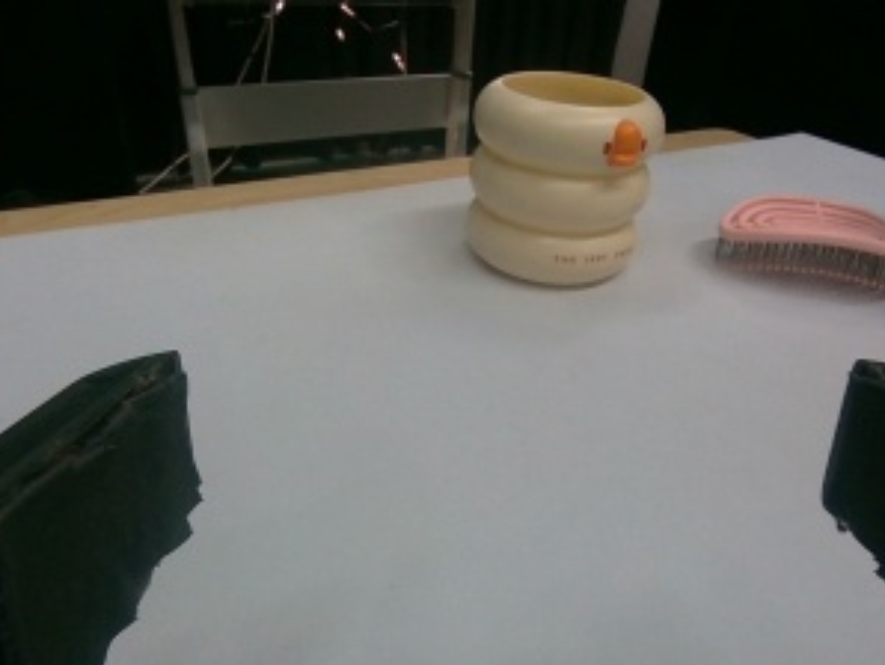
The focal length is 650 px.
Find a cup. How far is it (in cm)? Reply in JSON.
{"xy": [568, 126], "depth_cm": 31.6}
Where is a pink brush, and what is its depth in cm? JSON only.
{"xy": [788, 233], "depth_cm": 37.8}
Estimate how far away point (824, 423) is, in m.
0.283
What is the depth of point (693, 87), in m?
1.400
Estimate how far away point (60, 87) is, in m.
1.492
